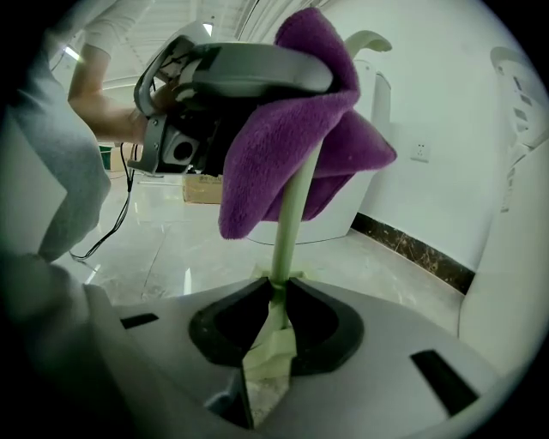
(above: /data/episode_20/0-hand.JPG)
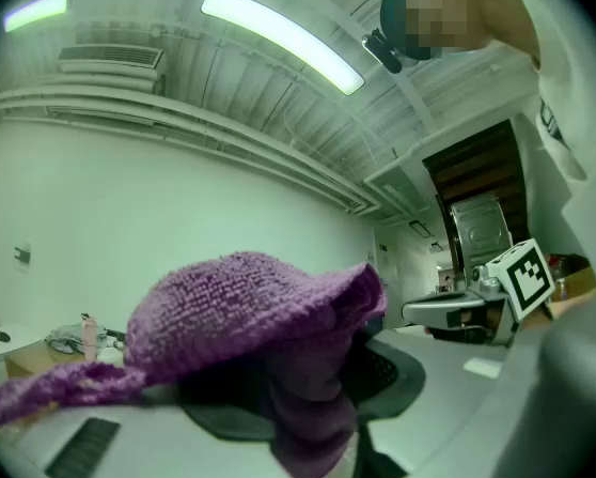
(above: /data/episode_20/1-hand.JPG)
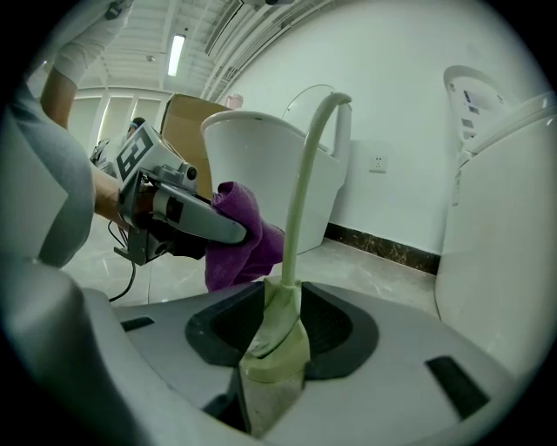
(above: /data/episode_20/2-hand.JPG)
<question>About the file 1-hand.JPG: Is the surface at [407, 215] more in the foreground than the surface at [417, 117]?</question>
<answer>no</answer>
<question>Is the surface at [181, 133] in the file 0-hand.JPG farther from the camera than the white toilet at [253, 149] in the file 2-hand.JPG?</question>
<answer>no</answer>
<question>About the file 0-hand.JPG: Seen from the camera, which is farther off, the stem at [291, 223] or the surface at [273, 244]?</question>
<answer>the surface at [273, 244]</answer>
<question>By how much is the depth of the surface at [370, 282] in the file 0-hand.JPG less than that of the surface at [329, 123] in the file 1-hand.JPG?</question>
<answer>129.7 cm</answer>
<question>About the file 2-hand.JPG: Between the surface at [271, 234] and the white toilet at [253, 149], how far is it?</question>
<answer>around 23.1 cm</answer>
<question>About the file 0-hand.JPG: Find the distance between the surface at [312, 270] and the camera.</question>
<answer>around 29.7 cm</answer>
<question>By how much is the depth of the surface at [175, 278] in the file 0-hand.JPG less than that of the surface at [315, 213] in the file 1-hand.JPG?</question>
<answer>204.8 cm</answer>
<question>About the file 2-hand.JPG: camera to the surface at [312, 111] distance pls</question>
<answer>around 51.9 cm</answer>
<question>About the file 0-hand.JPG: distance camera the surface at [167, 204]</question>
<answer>around 51.0 cm</answer>
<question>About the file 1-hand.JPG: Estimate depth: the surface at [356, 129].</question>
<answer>around 159.1 cm</answer>
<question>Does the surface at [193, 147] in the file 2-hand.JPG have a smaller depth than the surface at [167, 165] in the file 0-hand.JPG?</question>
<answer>no</answer>
